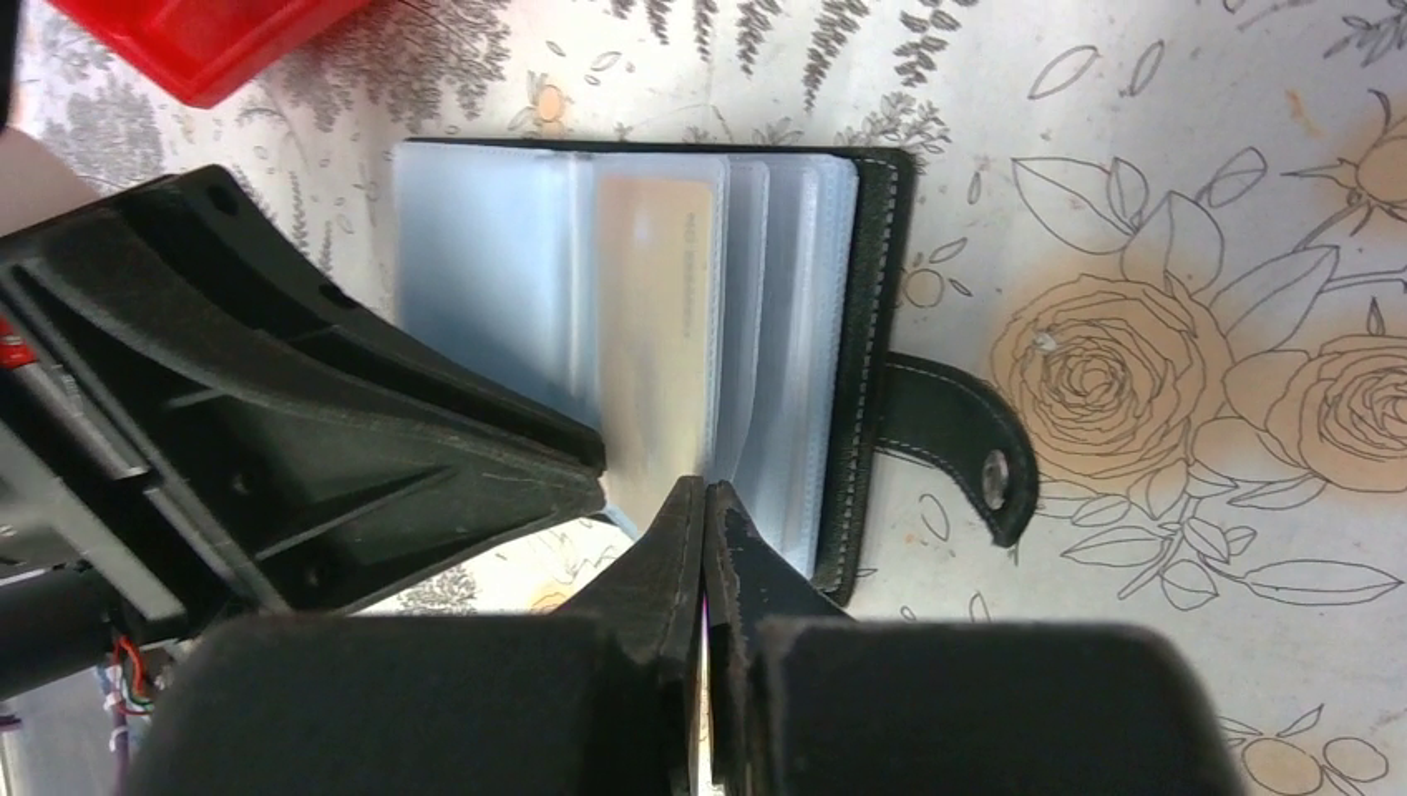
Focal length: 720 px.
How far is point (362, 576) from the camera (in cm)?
17.8
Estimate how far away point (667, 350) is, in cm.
16.1
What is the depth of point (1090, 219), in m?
0.132
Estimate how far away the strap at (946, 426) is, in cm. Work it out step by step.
True span ~ 4.0 cm
Opposite edges: (884, 376), (1036, 500)
Span in the image = sqrt((1036 - 884)**2 + (500 - 376)**2) = 196 px
Depth = focal length * true span / span in the image = 720 * 4.0 / 196 = 14.7 cm
